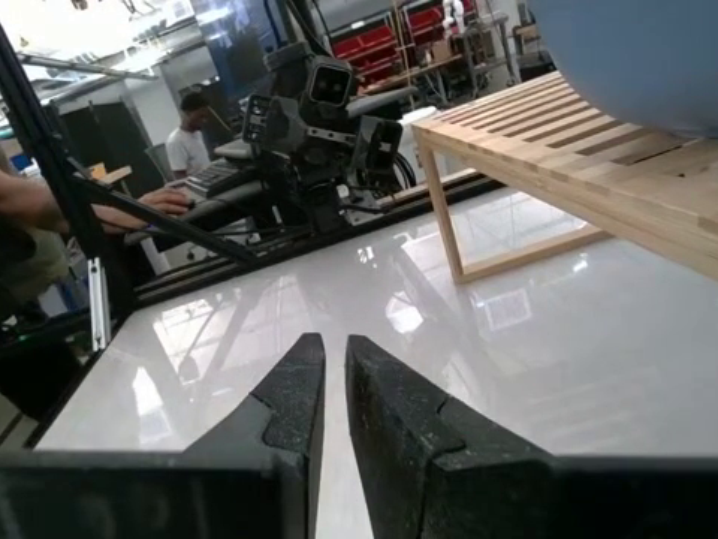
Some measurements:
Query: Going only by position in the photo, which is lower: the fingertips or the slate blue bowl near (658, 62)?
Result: the fingertips
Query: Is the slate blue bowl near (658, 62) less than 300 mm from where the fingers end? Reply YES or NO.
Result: YES
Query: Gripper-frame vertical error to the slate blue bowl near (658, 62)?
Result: up 65 mm
